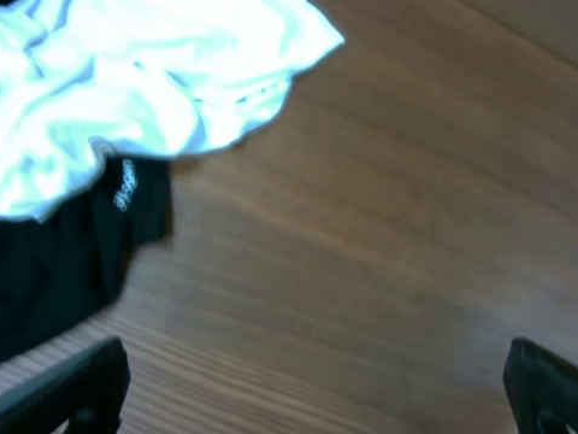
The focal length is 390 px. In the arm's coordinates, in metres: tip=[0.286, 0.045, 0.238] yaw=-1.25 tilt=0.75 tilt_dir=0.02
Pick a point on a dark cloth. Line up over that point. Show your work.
Dark cloth: pixel (15, 295)
Going straight down, the gripper lands at: (237, 330)
Error right in the picture ~ -0.164 m
Error up in the picture ~ 0.023 m
Picture right, in the arm's axes = (cos(yaw), sin(yaw)) = (cos(-1.25), sin(-1.25)) = (0.315, -0.949)
Picture up, in the arm's axes = (-sin(yaw), cos(yaw)) = (0.949, 0.315)
Move = error right * picture right + error up * picture up = -0.164 * (0.315, -0.949) + 0.023 * (0.949, 0.315) = (-0.030, 0.163) m
Target = tip + move = (0.286, 0.045) + (-0.030, 0.163) = (0.256, 0.208) m
Length of the move = sqrt((-0.030)**2 + 0.163**2) = 0.166 m
Already lined up (within 0.02 m)? 0.166 >= 0.02, so no
